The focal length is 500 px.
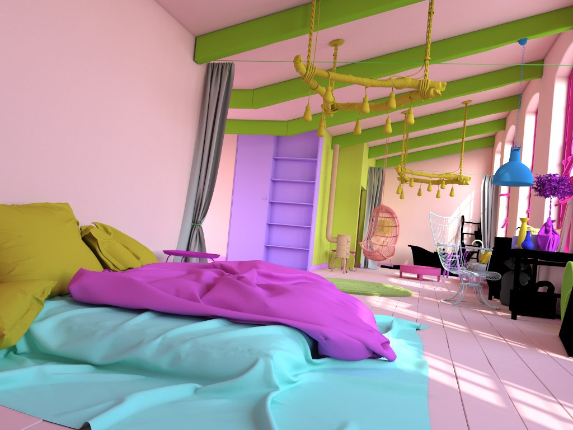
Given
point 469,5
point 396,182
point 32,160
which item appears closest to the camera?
point 32,160

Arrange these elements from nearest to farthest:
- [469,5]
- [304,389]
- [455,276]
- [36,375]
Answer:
[36,375]
[304,389]
[469,5]
[455,276]

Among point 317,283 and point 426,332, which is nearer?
point 317,283

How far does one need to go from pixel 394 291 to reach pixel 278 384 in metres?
5.14

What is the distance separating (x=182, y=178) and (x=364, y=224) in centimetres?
857

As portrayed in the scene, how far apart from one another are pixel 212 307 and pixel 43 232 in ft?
4.00

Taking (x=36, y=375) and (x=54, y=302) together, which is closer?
(x=36, y=375)

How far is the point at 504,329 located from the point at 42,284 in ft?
13.7

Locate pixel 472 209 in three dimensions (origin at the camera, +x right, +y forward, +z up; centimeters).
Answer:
(547, 1460, 32)

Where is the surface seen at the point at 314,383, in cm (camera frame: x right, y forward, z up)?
(14, 252, -82)

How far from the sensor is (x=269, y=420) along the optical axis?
6.04 feet

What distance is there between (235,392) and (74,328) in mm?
938

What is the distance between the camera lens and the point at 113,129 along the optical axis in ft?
14.7

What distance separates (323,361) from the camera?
2804mm

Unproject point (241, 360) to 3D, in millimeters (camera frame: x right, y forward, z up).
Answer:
(-206, 2269, -640)

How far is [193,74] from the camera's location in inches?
231

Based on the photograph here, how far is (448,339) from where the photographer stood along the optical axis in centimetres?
408

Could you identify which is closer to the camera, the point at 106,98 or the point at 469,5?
the point at 106,98

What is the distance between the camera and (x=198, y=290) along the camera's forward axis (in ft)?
9.58

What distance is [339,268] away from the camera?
40.3 ft

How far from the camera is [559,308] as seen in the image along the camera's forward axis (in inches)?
248

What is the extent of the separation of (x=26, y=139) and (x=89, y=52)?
1009mm

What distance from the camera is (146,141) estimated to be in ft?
16.4
